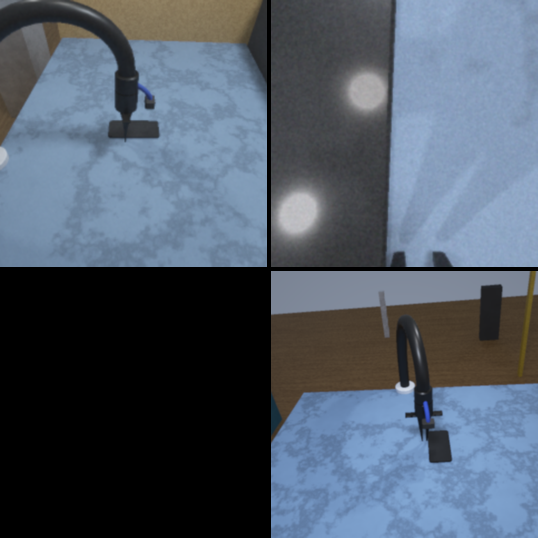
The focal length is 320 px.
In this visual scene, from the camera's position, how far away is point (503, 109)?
0.130 m

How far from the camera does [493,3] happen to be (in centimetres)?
12.2

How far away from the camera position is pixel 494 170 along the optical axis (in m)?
0.134

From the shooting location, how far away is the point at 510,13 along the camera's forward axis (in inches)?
4.86
